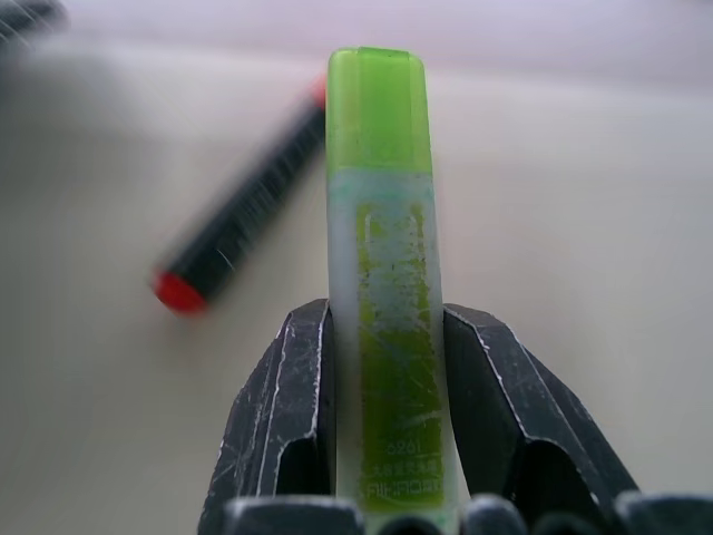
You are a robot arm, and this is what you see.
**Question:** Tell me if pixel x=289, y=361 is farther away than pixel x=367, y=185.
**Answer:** No.

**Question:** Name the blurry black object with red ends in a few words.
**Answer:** A marker pen

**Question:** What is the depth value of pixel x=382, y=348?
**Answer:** Approximately 8.3 cm.

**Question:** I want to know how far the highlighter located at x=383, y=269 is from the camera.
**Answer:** 8.7 cm, roughly.

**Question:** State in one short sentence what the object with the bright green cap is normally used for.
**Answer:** It is normally used to mark important text in a bright color.

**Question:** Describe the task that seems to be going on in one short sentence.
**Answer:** A gripper is grasping a highlighter to pick it up or move it.

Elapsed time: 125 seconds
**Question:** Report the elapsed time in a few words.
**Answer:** 125 seconds

